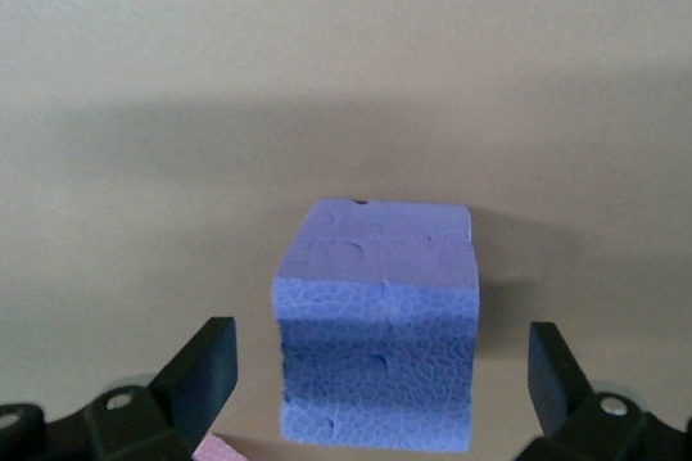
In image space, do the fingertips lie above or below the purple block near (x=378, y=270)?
Below.

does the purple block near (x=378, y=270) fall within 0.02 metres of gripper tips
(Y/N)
N.

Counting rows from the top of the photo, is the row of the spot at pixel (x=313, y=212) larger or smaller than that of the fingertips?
Smaller.

